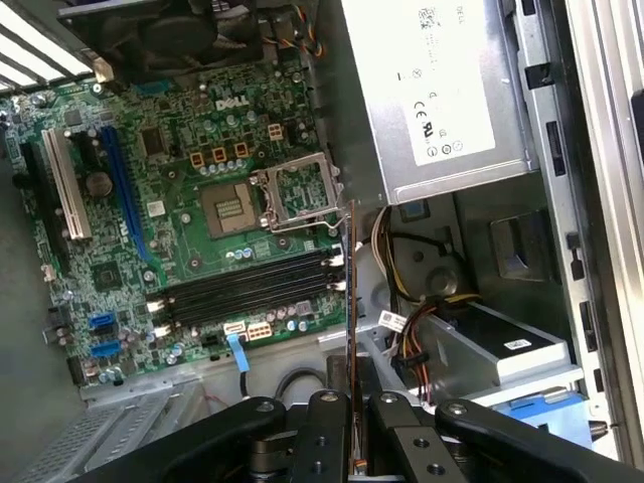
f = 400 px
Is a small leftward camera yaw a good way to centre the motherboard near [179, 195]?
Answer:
yes
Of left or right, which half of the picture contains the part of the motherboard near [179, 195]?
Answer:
left
